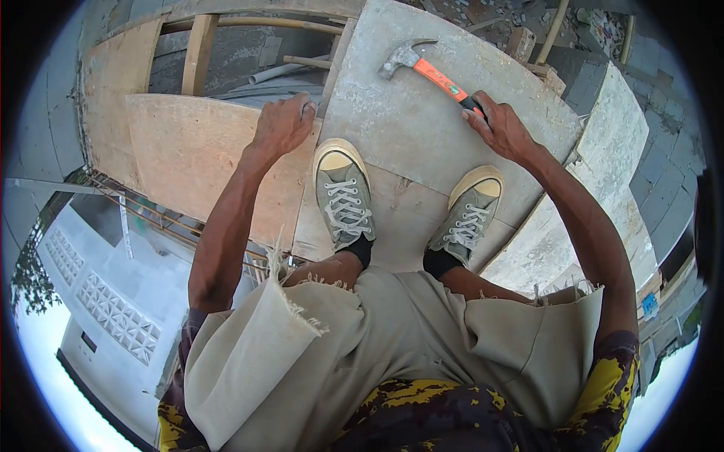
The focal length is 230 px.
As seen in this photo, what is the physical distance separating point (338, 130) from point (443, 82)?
0.195m

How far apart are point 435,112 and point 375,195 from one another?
0.665ft

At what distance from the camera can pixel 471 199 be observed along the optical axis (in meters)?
0.384

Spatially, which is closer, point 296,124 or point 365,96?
point 296,124

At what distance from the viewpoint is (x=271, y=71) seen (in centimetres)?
158.7

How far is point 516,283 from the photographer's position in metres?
0.547

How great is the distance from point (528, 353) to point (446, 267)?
0.842 feet

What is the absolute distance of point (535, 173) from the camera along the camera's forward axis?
9.86 inches

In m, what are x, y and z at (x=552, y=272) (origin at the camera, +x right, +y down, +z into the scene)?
(0.581, 0.131, 0.509)

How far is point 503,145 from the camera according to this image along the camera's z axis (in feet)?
0.904

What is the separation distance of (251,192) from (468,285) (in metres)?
0.350

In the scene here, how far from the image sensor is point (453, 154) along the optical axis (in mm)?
379

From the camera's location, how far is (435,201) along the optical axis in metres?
0.451

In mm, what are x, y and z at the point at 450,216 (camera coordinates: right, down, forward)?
(171, -23, 412)

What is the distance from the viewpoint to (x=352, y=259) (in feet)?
1.254

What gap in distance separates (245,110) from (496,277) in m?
0.693

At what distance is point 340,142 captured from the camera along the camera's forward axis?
0.359m

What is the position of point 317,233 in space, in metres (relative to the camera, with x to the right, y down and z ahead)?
(-0.098, 0.012, 0.544)

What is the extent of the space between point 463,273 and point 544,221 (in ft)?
0.897
